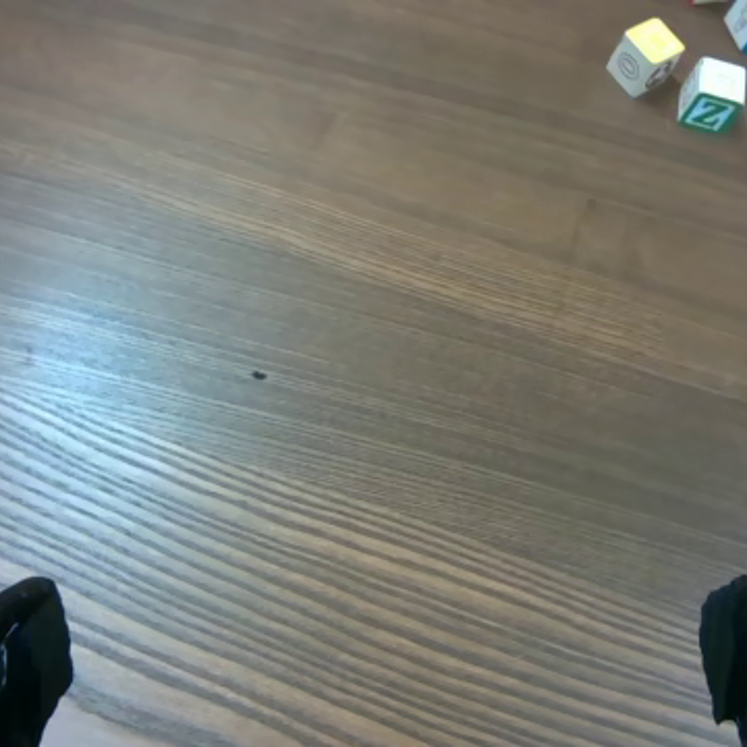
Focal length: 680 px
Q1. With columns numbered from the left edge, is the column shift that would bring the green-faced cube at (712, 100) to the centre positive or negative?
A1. negative

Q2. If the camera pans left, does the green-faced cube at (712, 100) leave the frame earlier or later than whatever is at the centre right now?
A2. earlier

